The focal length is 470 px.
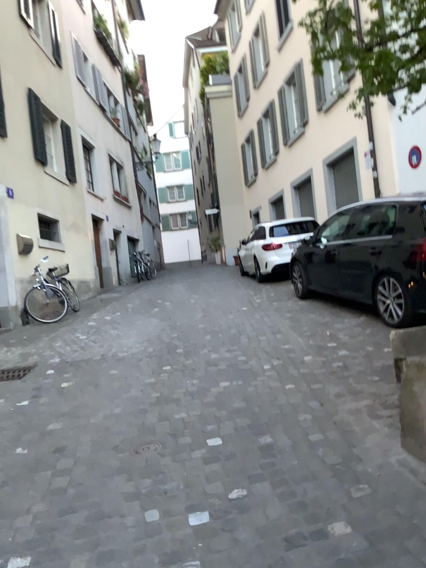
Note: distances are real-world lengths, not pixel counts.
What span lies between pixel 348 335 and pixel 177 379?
171cm

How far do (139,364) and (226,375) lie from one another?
40.3 inches

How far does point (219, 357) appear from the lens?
4.43m

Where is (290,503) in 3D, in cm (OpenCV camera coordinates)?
(34, 99, 206)

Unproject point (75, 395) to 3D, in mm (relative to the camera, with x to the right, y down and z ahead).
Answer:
(-1104, 947, 3807)

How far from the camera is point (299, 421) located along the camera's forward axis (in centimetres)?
282

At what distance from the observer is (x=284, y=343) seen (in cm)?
456

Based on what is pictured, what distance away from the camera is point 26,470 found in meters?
2.66

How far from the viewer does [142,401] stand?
3510 mm

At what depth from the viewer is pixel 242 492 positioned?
218 cm

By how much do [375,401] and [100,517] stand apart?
176cm

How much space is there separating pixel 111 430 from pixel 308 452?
4.31ft

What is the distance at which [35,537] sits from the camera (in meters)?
2.07

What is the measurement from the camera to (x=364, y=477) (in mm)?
2170

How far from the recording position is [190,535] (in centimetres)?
194

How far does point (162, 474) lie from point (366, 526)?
3.40 ft

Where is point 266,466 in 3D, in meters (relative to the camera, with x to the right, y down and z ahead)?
(0.27, 0.95, 2.37)
